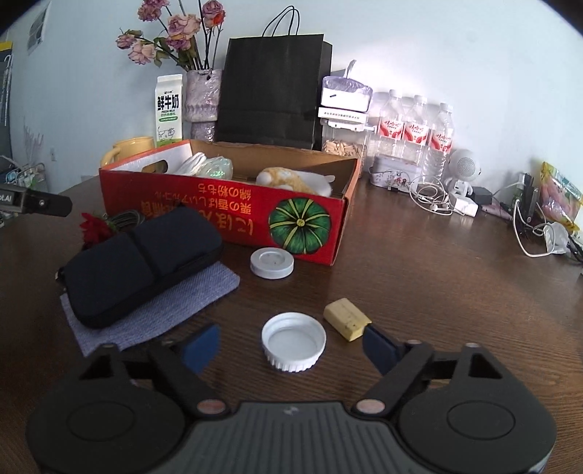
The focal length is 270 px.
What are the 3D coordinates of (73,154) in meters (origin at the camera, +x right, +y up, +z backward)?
(-1.172, 0.579, -1.008)

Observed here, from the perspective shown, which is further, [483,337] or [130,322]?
[483,337]

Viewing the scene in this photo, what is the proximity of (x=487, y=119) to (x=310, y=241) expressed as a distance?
632 mm

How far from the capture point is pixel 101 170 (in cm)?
28.4

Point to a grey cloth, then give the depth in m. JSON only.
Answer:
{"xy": [164, 310], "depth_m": 0.188}

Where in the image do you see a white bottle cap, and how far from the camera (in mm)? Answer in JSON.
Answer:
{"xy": [293, 341], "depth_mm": 173}

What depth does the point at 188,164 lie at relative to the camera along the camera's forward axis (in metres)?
0.365

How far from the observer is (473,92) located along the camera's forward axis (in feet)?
1.514

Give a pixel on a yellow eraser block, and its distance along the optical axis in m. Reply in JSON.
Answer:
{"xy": [346, 319], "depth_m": 0.193}

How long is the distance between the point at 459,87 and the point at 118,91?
117.5 centimetres

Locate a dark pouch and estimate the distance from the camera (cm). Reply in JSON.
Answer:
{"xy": [140, 261], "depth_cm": 18.2}

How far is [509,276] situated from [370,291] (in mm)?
243

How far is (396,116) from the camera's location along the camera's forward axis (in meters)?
0.546

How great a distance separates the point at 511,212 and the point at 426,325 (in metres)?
0.583

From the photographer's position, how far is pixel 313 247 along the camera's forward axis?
0.261 metres

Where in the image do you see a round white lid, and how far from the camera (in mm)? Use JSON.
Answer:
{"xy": [272, 263], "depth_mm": 250}

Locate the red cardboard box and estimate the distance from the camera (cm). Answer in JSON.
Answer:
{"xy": [219, 204], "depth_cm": 26.3}

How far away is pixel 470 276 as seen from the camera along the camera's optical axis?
0.282 meters

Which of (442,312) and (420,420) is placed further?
(442,312)

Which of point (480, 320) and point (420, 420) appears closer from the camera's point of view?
point (420, 420)

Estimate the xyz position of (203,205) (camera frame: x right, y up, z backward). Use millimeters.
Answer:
(-92, 60, -269)

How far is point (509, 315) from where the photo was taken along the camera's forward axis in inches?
8.82

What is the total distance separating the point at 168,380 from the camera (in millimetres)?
65
